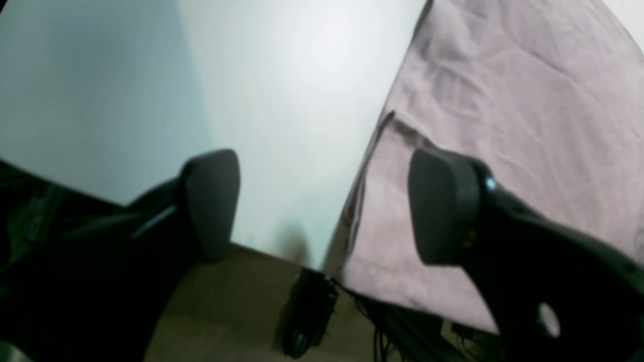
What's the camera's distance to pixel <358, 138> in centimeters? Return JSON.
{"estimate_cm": 19.6}
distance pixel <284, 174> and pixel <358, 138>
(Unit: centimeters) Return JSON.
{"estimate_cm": 5.9}
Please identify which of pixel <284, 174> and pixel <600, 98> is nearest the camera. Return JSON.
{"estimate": "pixel <284, 174>"}
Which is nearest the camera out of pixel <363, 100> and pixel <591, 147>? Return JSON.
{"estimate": "pixel <363, 100>"}
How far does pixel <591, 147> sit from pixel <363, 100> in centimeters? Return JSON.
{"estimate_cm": 25.1}
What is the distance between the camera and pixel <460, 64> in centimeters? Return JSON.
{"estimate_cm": 21.6}
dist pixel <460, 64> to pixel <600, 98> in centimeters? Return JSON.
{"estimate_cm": 17.6}
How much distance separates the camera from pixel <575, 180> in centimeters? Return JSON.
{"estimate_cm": 26.7}
